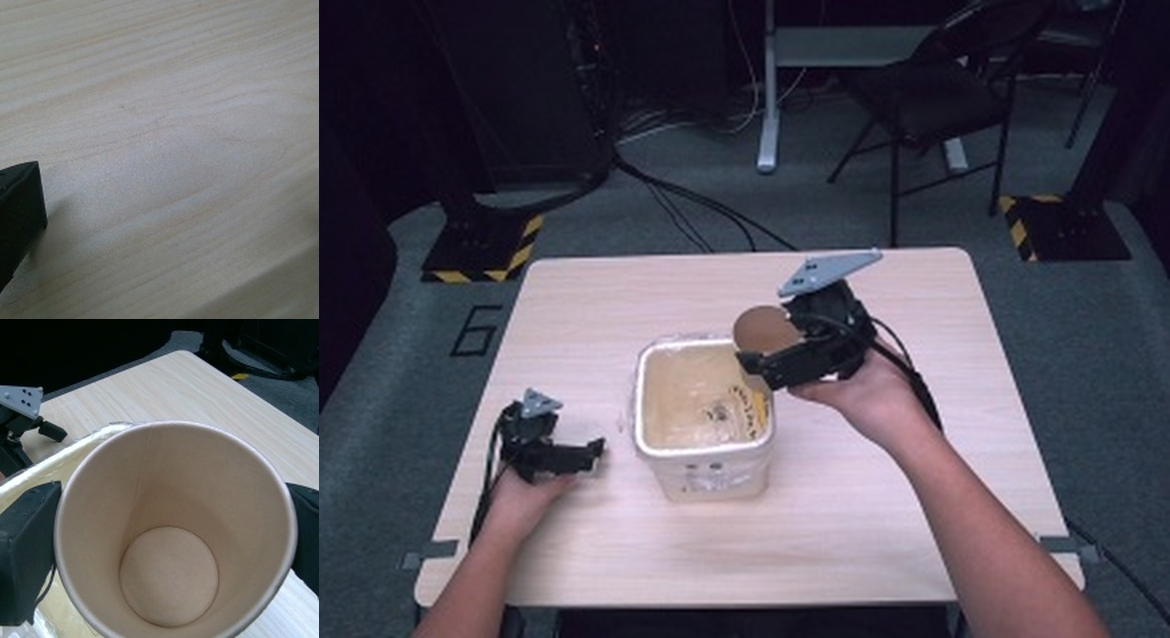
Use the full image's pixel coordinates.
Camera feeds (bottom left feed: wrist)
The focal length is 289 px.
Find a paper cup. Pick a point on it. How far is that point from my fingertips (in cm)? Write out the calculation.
Where the fingertips would meet: at (165, 500), depth ≈ 11.2 cm
Paper cup: at (174, 532), depth ≈ 16.2 cm
Forward = object depth − fingertip depth = 16.2 − 11.2 = 5.0 cm
Right of the fingertips ≈ 0.9 cm
Down from the fingertips ≈ 2.2 cm
Distance = √(forward² + right² + down²) = √(5.0² + 0.9² + 2.2²) = 5.5 cm
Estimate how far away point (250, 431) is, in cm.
48.8
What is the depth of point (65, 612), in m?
0.310
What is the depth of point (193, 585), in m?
0.141
